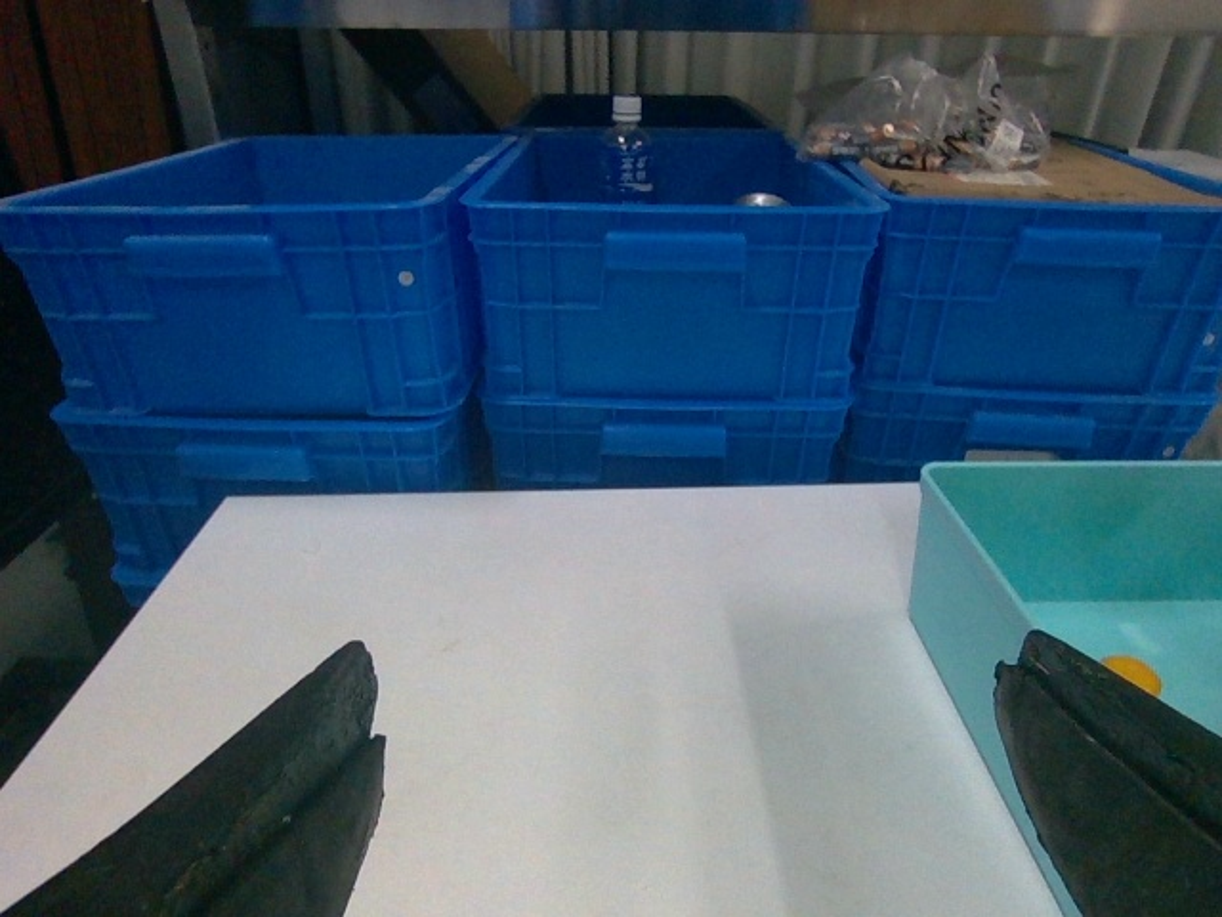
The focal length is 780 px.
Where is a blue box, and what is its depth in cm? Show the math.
Location: (264, 276)
Edge pixels: (25, 276), (472, 276)
Size in the image = 472 − 25 = 447 px
Real size ≈ 30.7 cm
Distance from the camera = focal length × real size / size in the image = 780 × 30.7 / 447 = 53.6 cm
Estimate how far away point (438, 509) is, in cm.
57.9
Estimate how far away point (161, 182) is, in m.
0.667
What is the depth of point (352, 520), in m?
0.565
